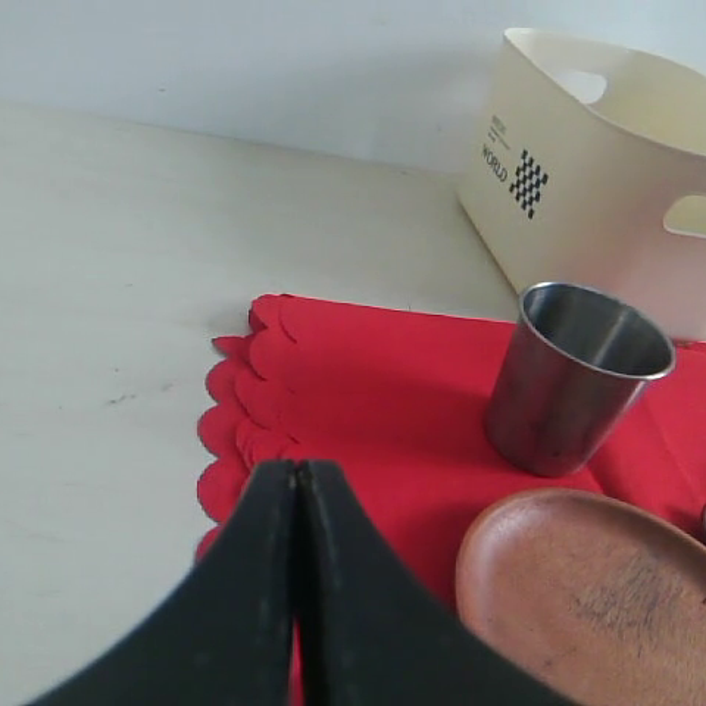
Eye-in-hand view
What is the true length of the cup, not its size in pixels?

9.6 cm.

